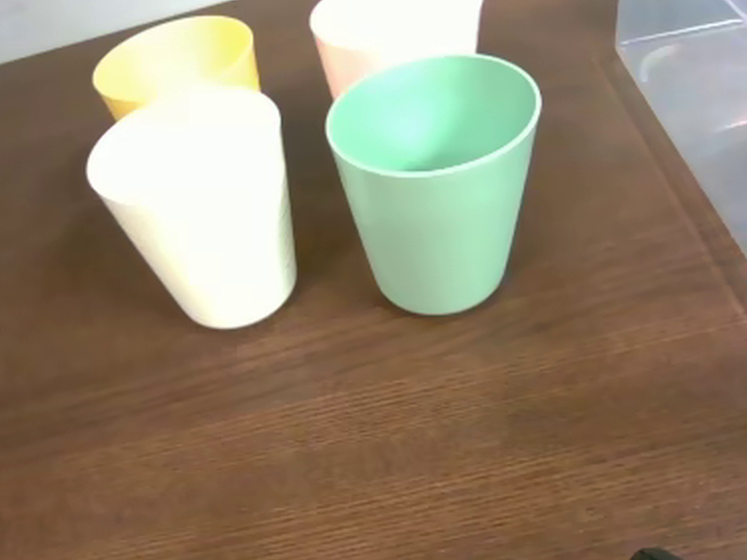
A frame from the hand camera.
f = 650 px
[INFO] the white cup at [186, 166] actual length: 10 cm
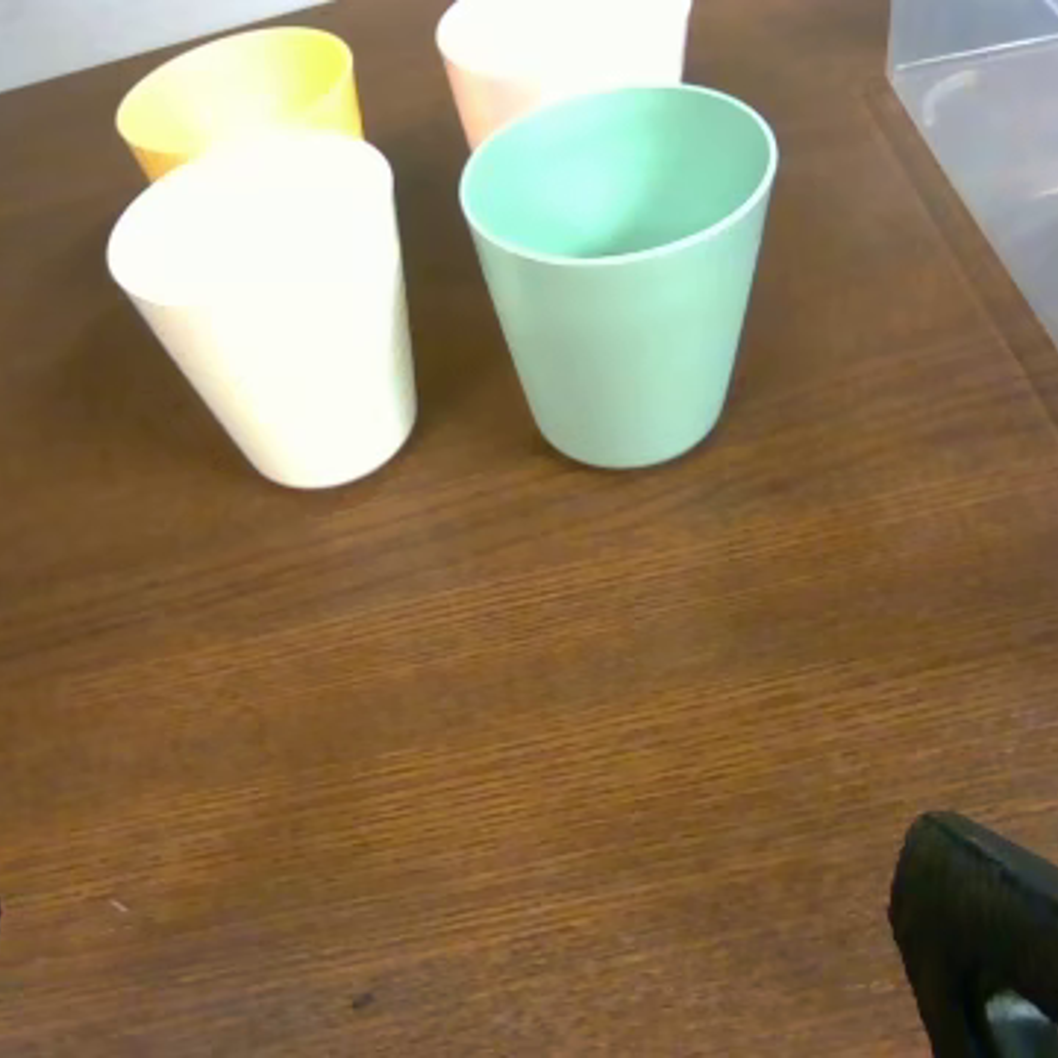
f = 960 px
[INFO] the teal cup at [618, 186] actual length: 10 cm
